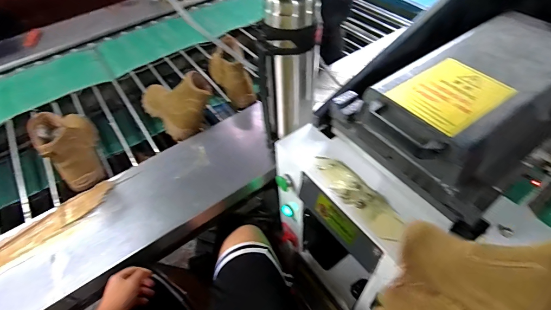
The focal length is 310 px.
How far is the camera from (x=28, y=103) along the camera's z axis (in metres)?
1.282

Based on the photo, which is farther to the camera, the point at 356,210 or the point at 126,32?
the point at 126,32

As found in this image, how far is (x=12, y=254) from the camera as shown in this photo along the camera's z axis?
2.260 ft

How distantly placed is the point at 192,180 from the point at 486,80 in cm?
65.5

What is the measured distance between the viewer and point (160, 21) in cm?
140.4

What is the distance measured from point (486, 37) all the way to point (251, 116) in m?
0.606

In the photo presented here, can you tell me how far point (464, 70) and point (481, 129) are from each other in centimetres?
14.9

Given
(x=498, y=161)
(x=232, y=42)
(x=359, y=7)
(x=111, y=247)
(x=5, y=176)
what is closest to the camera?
(x=498, y=161)

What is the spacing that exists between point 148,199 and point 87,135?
0.338m

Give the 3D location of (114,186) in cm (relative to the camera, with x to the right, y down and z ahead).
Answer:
(-41.6, 8.2, 79.1)

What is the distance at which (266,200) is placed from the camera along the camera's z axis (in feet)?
4.648

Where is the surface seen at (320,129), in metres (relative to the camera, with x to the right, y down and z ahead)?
(0.099, -0.056, 0.669)

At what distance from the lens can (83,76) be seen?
4.424ft

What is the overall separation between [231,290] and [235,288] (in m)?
0.011

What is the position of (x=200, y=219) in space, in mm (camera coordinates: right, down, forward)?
(-180, 156, 736)

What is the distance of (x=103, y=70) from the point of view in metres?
1.357

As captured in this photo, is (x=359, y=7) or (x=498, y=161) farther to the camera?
(x=359, y=7)

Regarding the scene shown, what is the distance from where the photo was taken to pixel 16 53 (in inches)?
50.05

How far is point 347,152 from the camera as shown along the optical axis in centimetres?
63.1

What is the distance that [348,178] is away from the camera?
0.581 meters

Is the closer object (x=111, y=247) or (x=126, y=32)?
(x=111, y=247)

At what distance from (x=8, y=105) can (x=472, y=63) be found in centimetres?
158.0

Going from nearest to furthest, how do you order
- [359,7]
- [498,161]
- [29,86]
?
[498,161] < [359,7] < [29,86]
